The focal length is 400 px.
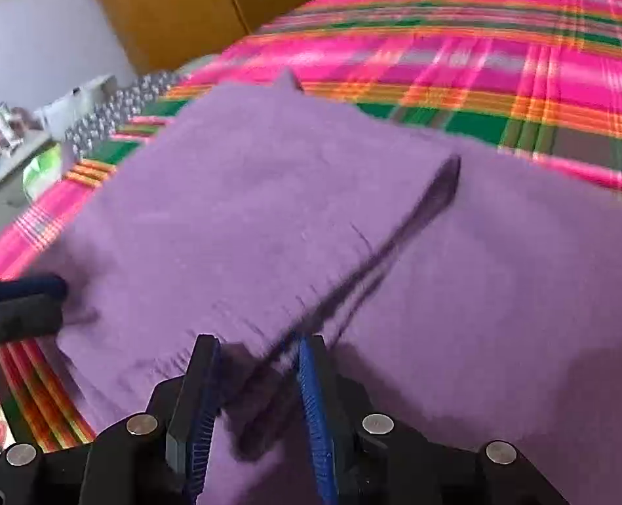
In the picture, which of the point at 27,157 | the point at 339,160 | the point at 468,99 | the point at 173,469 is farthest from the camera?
the point at 27,157

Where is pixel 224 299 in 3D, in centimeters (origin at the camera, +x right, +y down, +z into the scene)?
(-3.2, 1.8, 14.7)

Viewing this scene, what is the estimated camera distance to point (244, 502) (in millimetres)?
105

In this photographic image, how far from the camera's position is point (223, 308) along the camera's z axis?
0.144 m

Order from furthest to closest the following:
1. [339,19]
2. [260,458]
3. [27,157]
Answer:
1. [27,157]
2. [339,19]
3. [260,458]

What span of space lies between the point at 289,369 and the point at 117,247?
119 millimetres

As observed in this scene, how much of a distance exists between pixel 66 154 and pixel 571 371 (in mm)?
780

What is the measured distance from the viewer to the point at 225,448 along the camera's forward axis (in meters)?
0.116

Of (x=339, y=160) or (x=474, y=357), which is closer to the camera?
(x=474, y=357)

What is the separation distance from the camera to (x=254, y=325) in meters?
0.134

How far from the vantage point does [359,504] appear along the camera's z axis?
0.067 m

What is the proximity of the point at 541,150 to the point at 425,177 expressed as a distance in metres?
0.090

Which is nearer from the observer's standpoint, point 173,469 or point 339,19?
point 173,469

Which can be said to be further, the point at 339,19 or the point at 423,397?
the point at 339,19

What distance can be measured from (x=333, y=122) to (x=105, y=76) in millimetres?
1653

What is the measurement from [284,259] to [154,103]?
36.4cm

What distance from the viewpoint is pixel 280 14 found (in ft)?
4.098

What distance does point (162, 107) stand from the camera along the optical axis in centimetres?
40.1

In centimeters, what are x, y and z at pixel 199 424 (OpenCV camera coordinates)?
(-2.3, 3.8, 8.1)

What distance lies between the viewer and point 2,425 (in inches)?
20.74

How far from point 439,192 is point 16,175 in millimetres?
1298

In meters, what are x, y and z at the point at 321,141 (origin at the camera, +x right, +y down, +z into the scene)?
(0.006, -0.054, 0.193)

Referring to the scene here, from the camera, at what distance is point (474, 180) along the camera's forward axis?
15.7cm
